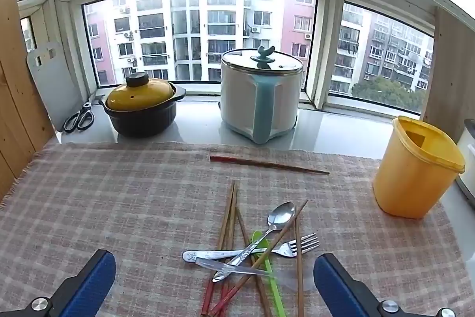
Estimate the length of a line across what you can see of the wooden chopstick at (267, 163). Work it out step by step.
True size: about 22.1 cm
Opposite edges: (209, 157), (328, 171)
Size in pixels = sqrt((328 - 209)^2 + (171 - 157)^2) = 120 px
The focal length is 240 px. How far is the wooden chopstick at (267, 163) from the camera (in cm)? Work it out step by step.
Distance from the camera = focal length * true size / size in pixels = 240 * 22.1 / 120 = 44.2 cm
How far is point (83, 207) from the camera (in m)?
0.36
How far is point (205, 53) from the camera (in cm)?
59.0
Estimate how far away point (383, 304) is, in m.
0.06
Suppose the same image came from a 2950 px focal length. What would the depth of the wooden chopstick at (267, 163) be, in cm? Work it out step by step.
Distance from the camera = focal length * true size / size in pixels = 2950 * 22.1 / 120 = 543.3 cm
